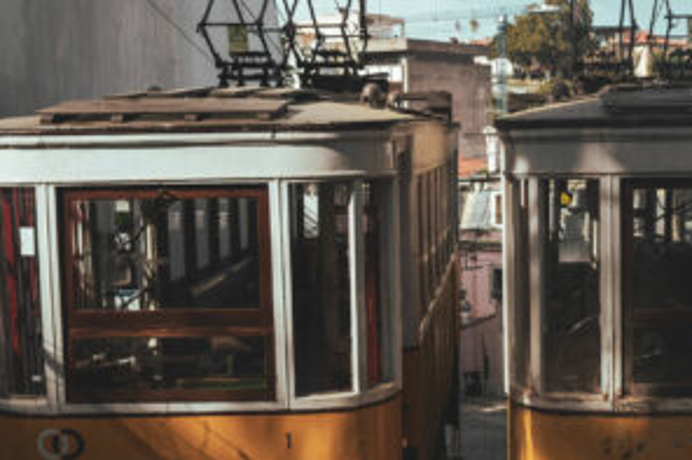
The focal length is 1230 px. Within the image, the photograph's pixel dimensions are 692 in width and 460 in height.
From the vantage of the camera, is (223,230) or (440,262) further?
(440,262)

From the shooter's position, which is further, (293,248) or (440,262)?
(440,262)

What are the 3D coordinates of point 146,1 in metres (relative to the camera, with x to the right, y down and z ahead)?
(-2.59, -3.01, 17.17)

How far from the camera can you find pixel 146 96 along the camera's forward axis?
6.48 meters

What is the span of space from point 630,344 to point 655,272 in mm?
349

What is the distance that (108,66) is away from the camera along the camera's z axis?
49.0ft

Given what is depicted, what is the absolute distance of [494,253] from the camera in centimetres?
4050

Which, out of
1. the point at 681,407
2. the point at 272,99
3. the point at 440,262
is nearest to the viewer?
the point at 681,407

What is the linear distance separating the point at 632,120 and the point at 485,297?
31.9m

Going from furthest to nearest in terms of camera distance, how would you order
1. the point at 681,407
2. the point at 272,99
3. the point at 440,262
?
the point at 440,262 → the point at 272,99 → the point at 681,407

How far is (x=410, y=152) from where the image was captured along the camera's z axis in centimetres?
683

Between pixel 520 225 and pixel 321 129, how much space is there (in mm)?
999

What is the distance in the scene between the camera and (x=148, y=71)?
17.4m

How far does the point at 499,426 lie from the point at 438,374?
31.2 feet

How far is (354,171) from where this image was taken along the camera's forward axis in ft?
18.6

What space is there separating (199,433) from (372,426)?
0.78m

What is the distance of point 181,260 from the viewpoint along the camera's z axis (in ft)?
20.6

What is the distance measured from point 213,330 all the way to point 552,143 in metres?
1.74

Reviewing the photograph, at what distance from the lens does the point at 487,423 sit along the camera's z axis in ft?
61.0

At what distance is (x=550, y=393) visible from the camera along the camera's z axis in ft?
18.0

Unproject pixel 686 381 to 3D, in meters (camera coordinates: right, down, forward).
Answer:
(1.53, 0.68, 5.39)

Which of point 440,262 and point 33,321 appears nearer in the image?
point 33,321

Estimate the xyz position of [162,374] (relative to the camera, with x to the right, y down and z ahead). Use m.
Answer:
(-0.83, 0.67, 5.78)
